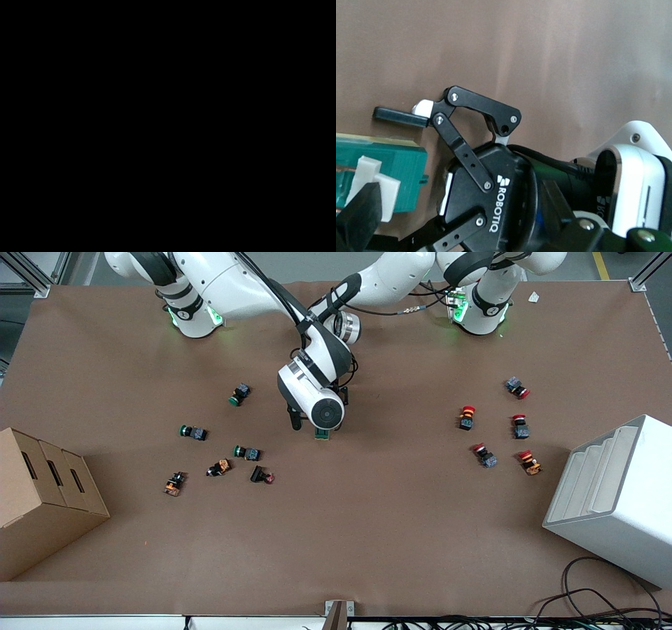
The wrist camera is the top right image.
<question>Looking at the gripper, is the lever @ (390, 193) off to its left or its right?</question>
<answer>left</answer>
